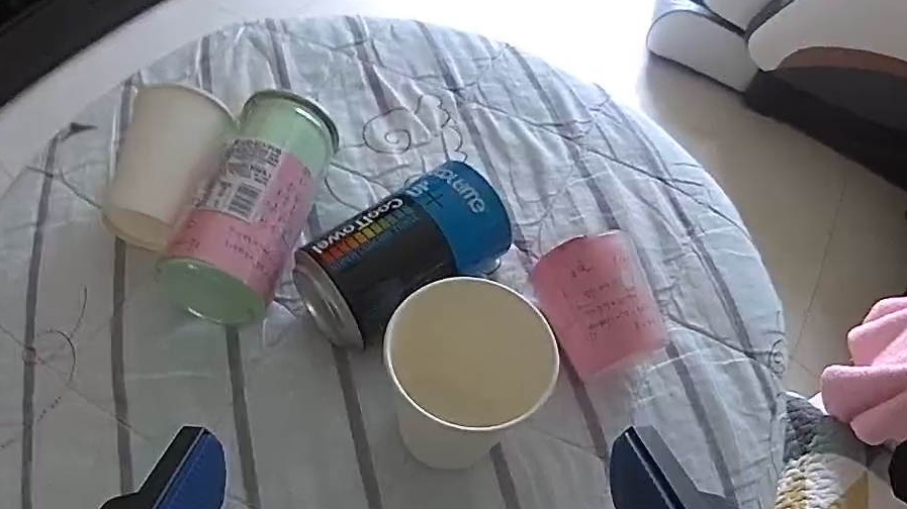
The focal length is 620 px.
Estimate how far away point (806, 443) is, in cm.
73.2
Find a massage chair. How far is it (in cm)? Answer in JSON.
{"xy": [892, 0], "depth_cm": 108.1}
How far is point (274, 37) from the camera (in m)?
0.49
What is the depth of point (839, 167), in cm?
154.0
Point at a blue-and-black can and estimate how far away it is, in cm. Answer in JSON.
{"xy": [401, 246], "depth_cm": 31.8}
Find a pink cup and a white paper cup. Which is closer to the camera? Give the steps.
Pink cup: at (596, 301), depth ≈ 31.5 cm
White paper cup: at (467, 367), depth ≈ 27.5 cm
Compare the depths: 27.5 < 31.5
Answer: white paper cup
